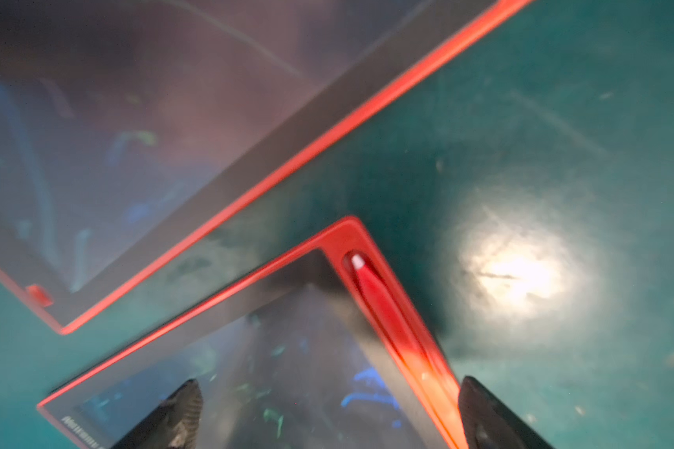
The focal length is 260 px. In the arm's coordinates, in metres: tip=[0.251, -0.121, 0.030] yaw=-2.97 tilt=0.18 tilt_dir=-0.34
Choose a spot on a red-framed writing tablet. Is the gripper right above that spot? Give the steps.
Red-framed writing tablet: pixel (218, 304)
Spot straight below the gripper: (334, 354)
Error right in the image: about -0.048 m
Error up in the image: about 0.017 m
Image right, in the arm's axes = (cos(yaw), sin(yaw)) = (cos(-2.97), sin(-2.97)) = (-0.985, -0.171)
Image up, in the arm's axes = (-sin(yaw), cos(yaw)) = (0.171, -0.985)
Move = error right * image right + error up * image up = -0.048 * (-0.985, -0.171) + 0.017 * (0.171, -0.985) = (0.050, -0.009) m
Goal = tip + move = (0.251, -0.121) + (0.050, -0.009) = (0.301, -0.130) m
Length of the move = sqrt(0.050^2 + (-0.009)^2) = 0.051 m
Lined up (within 0.02 m)? 0.051 >= 0.02, so no
